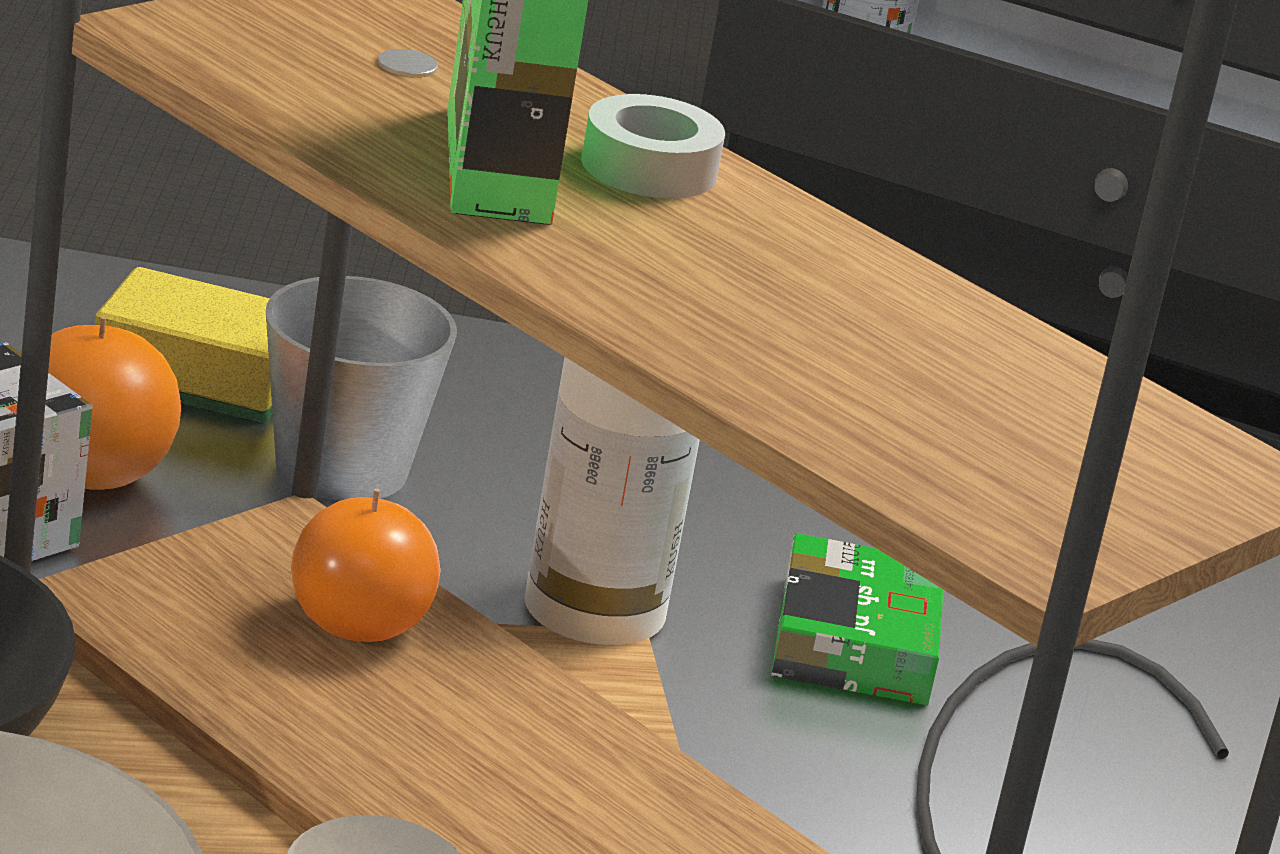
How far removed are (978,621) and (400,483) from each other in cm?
27.8

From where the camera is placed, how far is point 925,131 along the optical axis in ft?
9.978

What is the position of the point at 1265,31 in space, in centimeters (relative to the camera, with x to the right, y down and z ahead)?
(52.4, -33.1, 303.0)

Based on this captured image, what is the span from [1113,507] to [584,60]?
9.185ft

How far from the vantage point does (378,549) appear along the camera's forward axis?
1.520 meters

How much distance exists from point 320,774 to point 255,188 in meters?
2.133

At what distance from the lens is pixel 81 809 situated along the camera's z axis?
1350 millimetres

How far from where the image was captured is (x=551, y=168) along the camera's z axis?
4.315ft

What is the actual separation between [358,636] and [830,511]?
1.288 ft

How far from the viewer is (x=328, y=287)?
1.601 meters

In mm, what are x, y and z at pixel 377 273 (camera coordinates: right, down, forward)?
(-248, -145, 3424)

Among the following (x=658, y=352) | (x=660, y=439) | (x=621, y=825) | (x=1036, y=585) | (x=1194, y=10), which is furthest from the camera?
(x=660, y=439)

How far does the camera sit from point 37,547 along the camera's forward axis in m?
1.590

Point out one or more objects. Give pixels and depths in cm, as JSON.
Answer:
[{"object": "box", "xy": [857, 622], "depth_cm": 161.0}]

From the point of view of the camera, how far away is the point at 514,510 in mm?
1702

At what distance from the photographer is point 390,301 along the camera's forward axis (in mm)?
1713

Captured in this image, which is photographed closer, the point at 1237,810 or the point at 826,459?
the point at 826,459

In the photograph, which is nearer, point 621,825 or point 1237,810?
point 621,825
